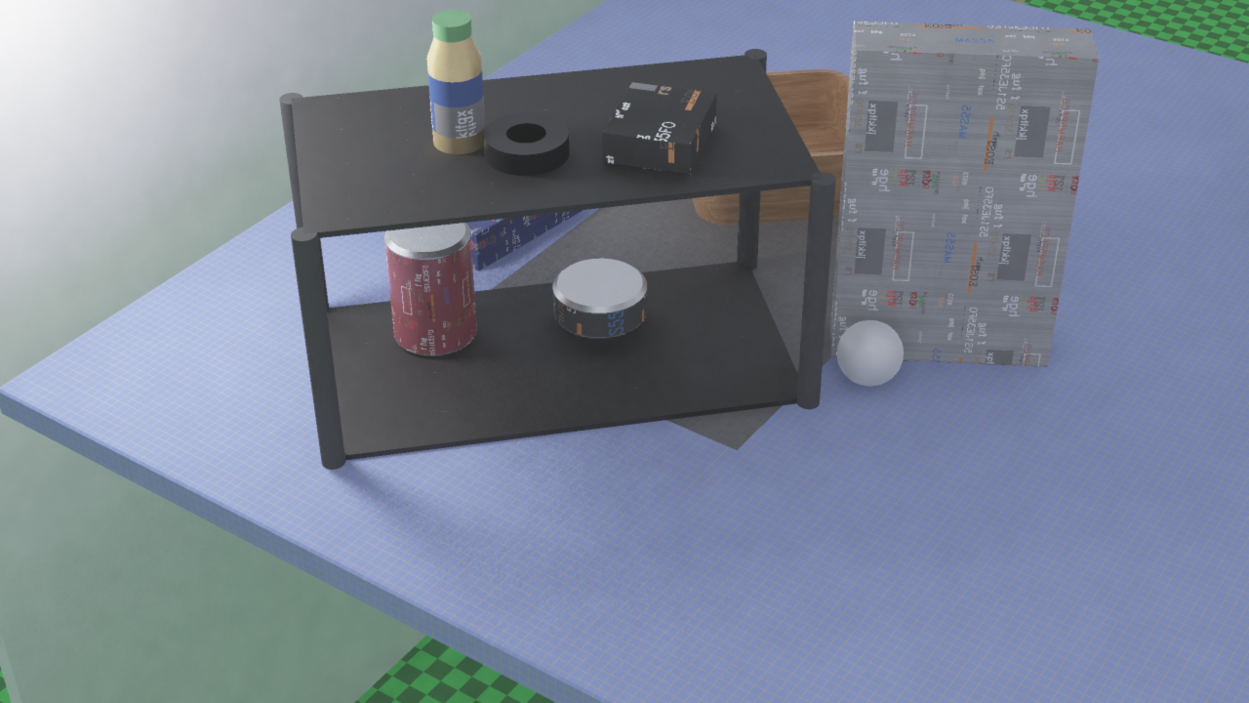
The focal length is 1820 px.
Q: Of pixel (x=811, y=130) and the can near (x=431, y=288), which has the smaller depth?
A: The can near (x=431, y=288)
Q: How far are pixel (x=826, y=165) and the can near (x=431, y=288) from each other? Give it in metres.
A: 0.4 m
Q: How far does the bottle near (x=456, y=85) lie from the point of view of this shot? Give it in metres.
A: 1.4 m
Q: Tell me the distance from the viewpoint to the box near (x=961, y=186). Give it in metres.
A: 1.5 m
